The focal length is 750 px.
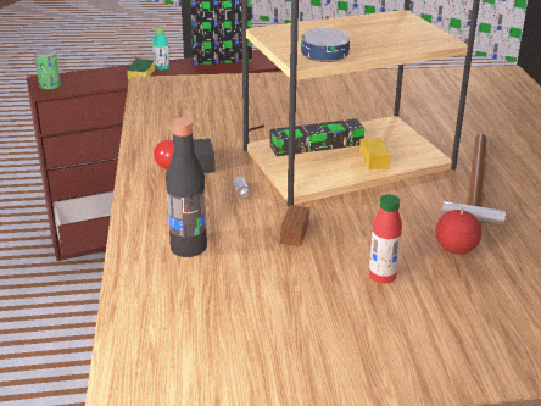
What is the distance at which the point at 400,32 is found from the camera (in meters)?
1.403

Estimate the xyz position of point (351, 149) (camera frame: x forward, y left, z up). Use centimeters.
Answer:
(152.1, -16.5, 10.9)

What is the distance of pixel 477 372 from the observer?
1022mm

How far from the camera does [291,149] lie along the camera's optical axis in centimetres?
130.3

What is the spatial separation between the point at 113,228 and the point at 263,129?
451 millimetres

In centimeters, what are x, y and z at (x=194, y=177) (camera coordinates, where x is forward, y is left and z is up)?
(117.0, 11.7, 4.0)

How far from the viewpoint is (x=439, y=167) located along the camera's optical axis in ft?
4.827

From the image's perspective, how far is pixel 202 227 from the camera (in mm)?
1228

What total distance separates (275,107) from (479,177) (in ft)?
1.721

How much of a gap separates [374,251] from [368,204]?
22.8 centimetres

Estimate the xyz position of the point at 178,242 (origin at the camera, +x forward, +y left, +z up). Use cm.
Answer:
(122.8, 14.7, -6.2)

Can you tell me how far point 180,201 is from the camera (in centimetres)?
118.4

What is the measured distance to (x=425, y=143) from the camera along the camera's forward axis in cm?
154.6

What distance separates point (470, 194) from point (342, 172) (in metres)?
0.247

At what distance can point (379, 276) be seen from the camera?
3.860 feet

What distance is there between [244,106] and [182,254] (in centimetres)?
38.2

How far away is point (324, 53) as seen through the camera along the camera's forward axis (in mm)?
1256
